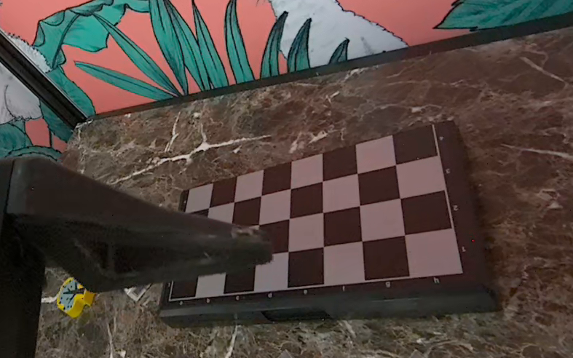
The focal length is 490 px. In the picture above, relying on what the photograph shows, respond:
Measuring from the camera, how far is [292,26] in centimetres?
63.0

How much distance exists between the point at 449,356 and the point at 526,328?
1.94 inches

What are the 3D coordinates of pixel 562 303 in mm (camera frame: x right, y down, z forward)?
(163, 69, 402)

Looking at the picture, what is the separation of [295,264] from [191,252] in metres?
0.31

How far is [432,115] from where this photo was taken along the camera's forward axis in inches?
20.66

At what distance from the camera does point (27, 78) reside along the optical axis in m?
0.81

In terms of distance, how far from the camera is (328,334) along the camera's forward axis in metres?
0.45

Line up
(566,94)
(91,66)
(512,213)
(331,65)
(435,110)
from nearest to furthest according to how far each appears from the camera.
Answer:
1. (512,213)
2. (566,94)
3. (435,110)
4. (331,65)
5. (91,66)

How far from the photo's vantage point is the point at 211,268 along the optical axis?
0.555 feet

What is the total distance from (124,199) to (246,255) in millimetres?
40

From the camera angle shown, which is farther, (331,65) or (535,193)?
(331,65)

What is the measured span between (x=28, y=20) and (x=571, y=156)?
2.320 ft

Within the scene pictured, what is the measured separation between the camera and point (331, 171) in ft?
1.65

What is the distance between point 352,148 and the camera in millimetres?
505

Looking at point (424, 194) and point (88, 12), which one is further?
point (88, 12)

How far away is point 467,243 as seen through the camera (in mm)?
415

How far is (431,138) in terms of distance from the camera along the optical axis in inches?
18.66

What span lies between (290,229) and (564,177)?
0.656 ft

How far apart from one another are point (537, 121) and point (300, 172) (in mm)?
188

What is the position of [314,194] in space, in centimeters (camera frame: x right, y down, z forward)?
(2.0, 1.2, 49.5)

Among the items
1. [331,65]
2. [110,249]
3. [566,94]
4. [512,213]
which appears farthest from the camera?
[331,65]

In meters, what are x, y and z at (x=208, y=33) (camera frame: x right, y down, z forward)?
(-0.104, -0.186, 0.666)

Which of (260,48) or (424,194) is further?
(260,48)
